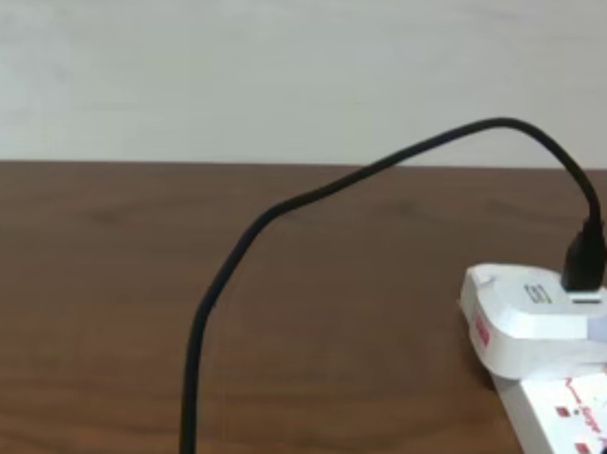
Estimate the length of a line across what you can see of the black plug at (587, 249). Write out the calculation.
Actual size ≈ 3.4 cm
Opposite edges: (581, 291), (592, 220)
Size in pixels = √((592 - 581)² + (291 - 220)²) = 72 px
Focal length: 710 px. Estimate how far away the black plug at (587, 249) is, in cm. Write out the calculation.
Distance from the camera = focal length × actual size / size in pixels = 710 × 3.4 / 72 = 33.5 cm
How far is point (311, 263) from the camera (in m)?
0.477
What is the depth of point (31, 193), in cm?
57.9
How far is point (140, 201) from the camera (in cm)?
56.3
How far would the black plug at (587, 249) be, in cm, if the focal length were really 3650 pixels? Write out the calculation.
Distance from the camera = focal length × actual size / size in pixels = 3650 × 3.4 / 72 = 172.4 cm
